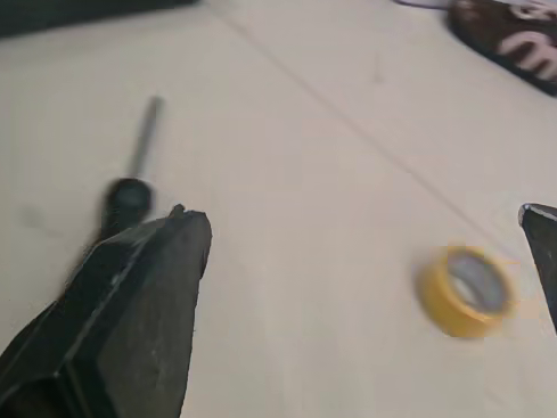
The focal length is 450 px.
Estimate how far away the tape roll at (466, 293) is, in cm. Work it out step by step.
True size ≈ 3.9 cm
Edges: (438, 261), (495, 326)
Size in pixels = √((495 - 438)² + (326 - 261)²) = 86 px
Distance = focal length × true size / size in pixels = 450 × 3.9 / 86 = 20.4 cm
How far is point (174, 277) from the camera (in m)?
0.078
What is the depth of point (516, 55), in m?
0.489
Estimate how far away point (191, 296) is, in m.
0.088
